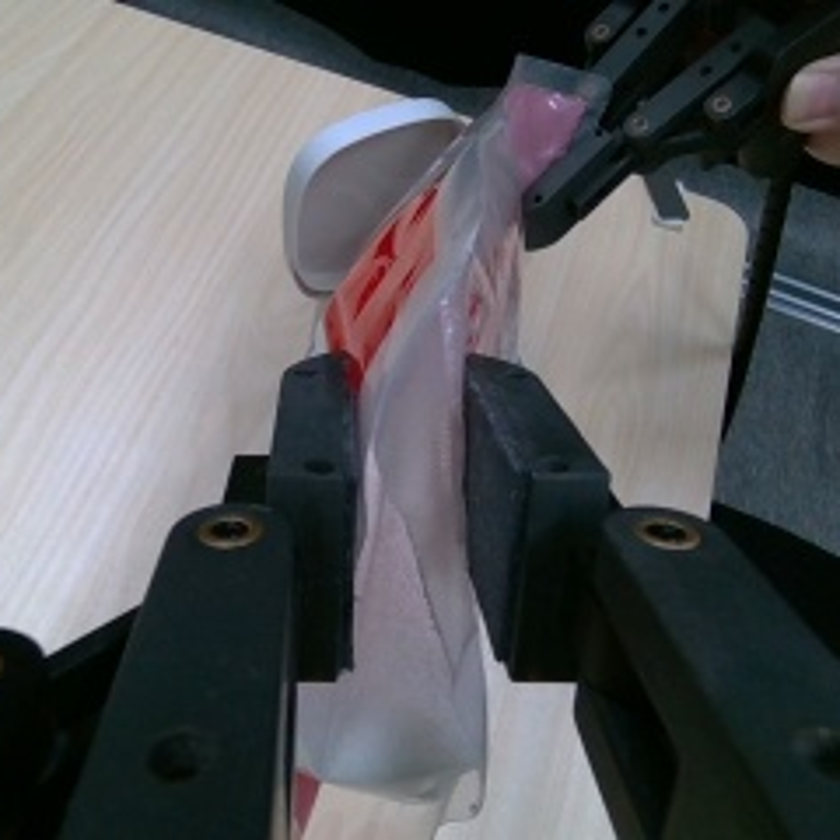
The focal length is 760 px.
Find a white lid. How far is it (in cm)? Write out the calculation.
Location: (365, 159)
Opposite edges: (288, 255), (413, 99)
Size in pixels = sqrt((413 - 288)^2 + (255 - 99)^2) = 200 px
Physical size: about 7.0 cm
Distance from the camera = focal length * physical size / size in pixels = 760 * 7.0 / 200 = 26.6 cm
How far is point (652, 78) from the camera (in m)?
0.265
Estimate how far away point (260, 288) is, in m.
0.440
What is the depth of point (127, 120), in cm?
49.3
